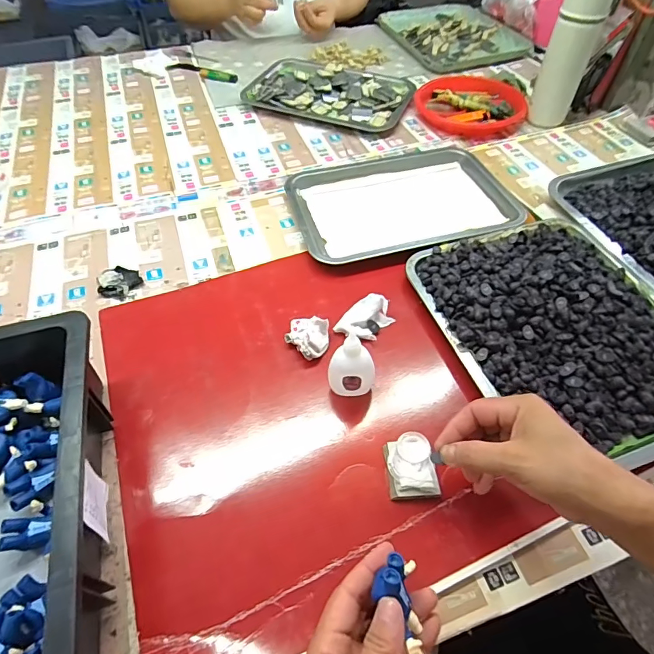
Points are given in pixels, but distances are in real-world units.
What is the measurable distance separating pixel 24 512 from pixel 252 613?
207mm

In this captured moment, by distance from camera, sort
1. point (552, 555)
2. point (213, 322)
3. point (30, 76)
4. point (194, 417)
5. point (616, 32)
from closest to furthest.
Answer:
point (552, 555) → point (194, 417) → point (213, 322) → point (616, 32) → point (30, 76)

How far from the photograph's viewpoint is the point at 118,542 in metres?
0.358

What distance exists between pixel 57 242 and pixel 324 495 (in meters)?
0.511

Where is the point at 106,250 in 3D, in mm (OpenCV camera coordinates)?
(-303, -106, 583)

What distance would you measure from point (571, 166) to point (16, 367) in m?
0.796

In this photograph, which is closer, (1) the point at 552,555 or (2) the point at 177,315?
(1) the point at 552,555

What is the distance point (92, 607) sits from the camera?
1.048ft

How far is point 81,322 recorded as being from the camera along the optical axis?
39.1 cm

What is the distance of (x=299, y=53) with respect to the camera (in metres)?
0.967

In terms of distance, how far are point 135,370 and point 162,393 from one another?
0.144 ft

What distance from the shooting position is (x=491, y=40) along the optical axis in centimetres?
97.3

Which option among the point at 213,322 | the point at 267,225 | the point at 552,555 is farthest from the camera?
the point at 267,225

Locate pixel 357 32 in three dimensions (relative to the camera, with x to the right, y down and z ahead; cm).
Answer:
(7.5, -73.4, 105.3)

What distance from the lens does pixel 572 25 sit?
25.36 inches

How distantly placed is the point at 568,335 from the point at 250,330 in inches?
13.60

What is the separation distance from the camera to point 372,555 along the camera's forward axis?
0.302 m

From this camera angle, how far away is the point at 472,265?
0.510 metres

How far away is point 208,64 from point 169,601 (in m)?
0.997

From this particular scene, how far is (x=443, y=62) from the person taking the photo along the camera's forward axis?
0.908 meters

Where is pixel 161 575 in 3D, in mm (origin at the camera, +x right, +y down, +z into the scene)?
(-133, 200, 341)

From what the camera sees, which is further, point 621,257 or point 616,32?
point 616,32

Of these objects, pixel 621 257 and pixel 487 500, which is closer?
pixel 487 500
